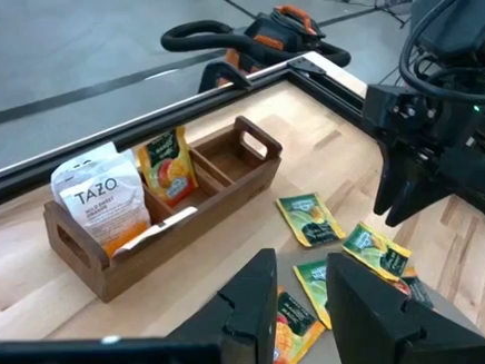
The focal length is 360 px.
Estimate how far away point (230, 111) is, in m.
0.55
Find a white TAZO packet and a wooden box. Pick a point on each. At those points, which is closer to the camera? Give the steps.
White TAZO packet: at (96, 182), depth ≈ 28.4 cm
Wooden box: at (227, 185), depth ≈ 38.5 cm
Compare the depths: 28.4 < 38.5
Answer: white TAZO packet
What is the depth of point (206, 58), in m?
2.40
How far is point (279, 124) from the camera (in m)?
0.57
